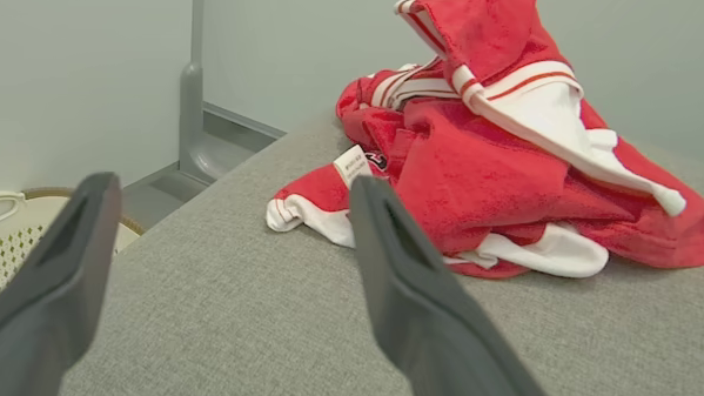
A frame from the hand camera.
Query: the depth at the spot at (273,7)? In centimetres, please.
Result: 97.9
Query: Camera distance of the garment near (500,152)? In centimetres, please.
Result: 32.7
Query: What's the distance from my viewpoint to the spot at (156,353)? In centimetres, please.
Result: 27.0
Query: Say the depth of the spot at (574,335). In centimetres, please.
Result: 31.3
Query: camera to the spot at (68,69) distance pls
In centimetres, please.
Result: 63.8
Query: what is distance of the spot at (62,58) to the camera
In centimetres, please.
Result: 62.2
